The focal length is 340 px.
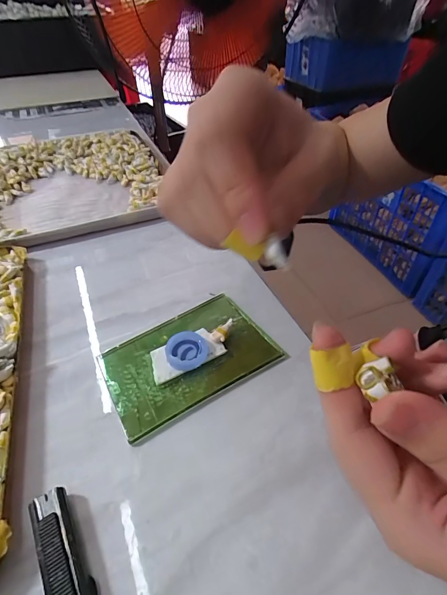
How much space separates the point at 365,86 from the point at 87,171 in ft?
5.67

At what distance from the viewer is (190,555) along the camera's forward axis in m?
0.15

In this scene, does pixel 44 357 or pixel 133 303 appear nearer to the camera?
pixel 44 357

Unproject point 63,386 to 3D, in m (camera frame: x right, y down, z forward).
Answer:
(-0.098, 0.055, 0.208)

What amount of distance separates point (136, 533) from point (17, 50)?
894 mm

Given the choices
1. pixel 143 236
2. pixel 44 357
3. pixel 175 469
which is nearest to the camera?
pixel 175 469

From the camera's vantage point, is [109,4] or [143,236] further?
[109,4]

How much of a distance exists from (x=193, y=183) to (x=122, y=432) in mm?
137

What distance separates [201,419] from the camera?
0.632 feet

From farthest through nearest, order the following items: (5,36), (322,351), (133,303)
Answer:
(5,36)
(133,303)
(322,351)

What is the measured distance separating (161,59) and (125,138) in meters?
0.35

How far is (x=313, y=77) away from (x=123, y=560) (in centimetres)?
189.6

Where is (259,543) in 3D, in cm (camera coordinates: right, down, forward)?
(1.6, 11.0, 15.1)

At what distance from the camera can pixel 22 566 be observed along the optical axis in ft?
0.48

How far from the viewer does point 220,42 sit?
2.153ft

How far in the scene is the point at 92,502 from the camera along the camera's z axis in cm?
16.3

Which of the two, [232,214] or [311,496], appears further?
[311,496]

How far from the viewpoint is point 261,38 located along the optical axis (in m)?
0.72

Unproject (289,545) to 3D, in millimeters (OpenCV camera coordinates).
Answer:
(29, 110, 150)

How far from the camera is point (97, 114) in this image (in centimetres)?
61.3

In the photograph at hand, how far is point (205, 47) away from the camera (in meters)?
0.64

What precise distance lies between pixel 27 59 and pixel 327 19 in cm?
132.1

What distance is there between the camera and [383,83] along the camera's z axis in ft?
5.38
